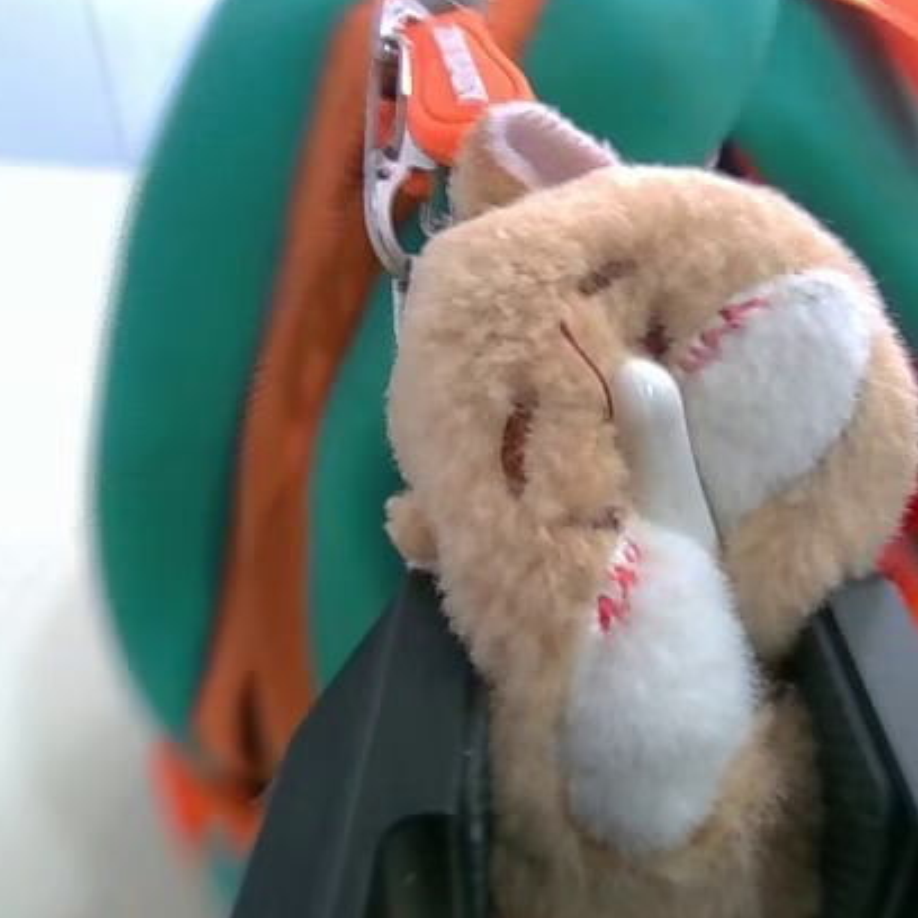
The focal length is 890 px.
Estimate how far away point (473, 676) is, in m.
0.067
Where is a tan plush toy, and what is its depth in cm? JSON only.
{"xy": [658, 424], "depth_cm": 7.4}
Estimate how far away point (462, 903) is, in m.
0.061
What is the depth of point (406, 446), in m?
0.075
